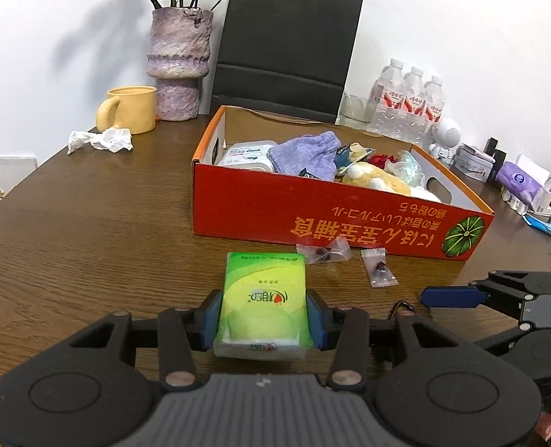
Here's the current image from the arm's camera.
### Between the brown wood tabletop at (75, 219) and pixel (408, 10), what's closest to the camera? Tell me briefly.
the brown wood tabletop at (75, 219)

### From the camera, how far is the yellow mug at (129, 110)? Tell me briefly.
16.4 in.

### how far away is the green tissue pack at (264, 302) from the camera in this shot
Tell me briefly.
The depth is 5.7 in.

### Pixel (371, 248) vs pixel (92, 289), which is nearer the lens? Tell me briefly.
That would be pixel (92, 289).

